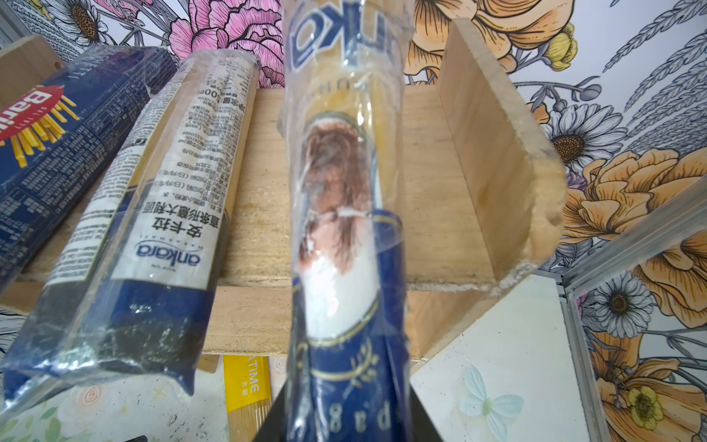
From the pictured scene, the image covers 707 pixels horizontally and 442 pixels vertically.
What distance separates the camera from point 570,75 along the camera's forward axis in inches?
12.50

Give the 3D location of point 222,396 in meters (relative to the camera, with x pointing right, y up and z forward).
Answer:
(-0.243, -0.298, 0.486)

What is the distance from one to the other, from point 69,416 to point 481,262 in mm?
771

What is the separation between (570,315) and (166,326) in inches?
29.40

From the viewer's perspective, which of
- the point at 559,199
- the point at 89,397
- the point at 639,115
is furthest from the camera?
the point at 89,397

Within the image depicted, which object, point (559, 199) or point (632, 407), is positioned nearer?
point (559, 199)

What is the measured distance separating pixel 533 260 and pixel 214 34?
51.4 centimetres

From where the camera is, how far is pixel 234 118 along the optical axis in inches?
7.47

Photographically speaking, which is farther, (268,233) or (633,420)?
(633,420)

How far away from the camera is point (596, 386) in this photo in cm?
50.8

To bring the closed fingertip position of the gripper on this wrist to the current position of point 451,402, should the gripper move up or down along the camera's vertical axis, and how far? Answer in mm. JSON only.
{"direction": "down", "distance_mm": 246}

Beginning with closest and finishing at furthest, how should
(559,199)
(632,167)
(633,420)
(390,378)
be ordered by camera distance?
(390,378), (559,199), (632,167), (633,420)

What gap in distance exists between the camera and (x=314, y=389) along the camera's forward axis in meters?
0.050

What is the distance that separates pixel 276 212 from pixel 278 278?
0.046 m

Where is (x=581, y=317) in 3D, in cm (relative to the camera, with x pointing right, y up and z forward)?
(55.1, -18.1, 57.7)

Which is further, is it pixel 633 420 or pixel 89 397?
pixel 89 397

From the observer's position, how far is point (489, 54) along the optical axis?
0.168 meters

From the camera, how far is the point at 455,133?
0.197 metres

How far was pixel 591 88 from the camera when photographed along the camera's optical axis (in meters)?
0.322

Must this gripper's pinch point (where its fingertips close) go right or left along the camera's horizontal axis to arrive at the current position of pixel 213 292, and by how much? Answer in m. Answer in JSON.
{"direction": "left", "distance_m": 0.070}

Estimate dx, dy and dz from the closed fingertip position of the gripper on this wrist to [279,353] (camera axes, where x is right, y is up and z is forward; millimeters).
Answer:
(-86, -94, 228)

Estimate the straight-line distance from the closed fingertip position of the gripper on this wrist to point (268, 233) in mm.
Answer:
96

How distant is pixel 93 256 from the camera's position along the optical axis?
11.7 cm

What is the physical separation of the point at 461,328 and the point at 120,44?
686 millimetres

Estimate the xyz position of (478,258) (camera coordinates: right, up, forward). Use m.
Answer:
(0.077, -0.014, 0.145)

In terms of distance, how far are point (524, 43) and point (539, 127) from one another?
27.9cm

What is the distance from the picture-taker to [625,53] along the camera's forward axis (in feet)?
0.951
